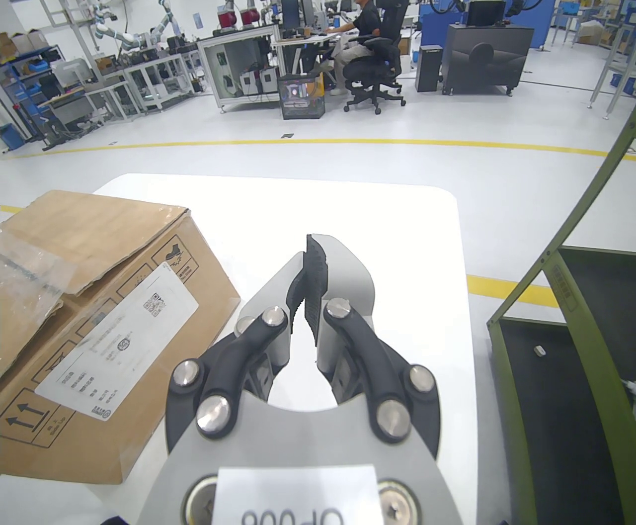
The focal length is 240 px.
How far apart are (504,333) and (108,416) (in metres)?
0.945

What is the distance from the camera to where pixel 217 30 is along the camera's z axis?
2977mm

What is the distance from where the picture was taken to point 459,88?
266.9 centimetres

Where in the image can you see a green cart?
(571, 348)

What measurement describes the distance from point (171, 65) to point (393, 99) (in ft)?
13.065

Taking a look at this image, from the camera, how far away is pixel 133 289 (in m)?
0.199

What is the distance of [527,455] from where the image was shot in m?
0.493

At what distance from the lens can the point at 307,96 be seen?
8.480 feet

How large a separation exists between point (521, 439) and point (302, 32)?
12.303 ft

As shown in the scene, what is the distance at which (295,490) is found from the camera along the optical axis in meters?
0.044

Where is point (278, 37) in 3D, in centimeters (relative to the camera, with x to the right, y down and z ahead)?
(-33.7, -244.5, 256.7)

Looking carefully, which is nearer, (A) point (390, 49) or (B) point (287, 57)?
(A) point (390, 49)

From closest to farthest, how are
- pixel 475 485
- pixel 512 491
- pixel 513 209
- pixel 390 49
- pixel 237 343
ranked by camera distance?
pixel 237 343
pixel 475 485
pixel 512 491
pixel 513 209
pixel 390 49

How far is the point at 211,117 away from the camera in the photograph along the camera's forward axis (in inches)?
130.67

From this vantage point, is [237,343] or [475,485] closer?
[237,343]

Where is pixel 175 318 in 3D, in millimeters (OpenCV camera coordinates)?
(-138, 66, 243)

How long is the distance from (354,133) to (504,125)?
1.372 m

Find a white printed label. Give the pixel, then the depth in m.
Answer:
[119, 343], 0.194 m

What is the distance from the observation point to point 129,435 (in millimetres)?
215
